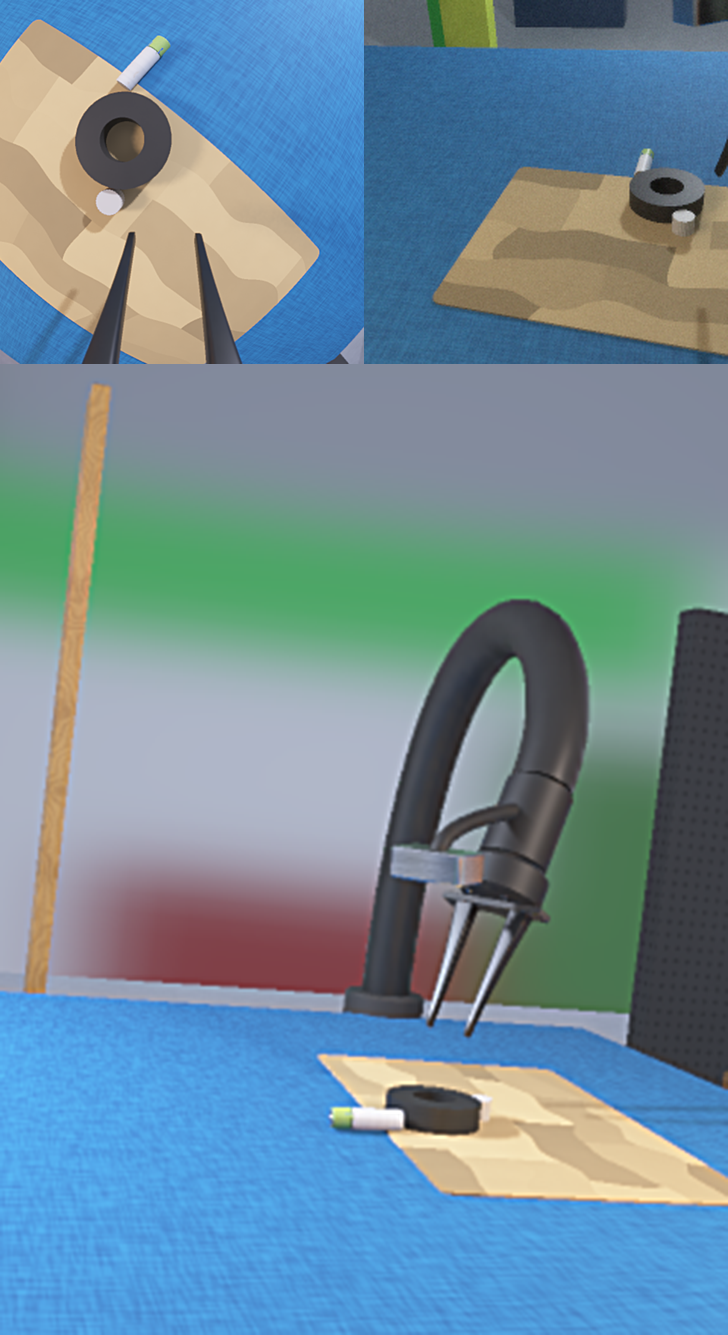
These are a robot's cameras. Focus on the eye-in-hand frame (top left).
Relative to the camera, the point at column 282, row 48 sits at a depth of 17.1 centimetres.
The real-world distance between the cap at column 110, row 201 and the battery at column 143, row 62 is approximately 10.7 centimetres.
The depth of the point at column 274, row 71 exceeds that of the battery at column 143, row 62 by 2.4 centimetres.
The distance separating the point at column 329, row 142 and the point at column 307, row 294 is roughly 16.4 centimetres.
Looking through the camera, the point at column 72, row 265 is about 17.4 centimetres away.
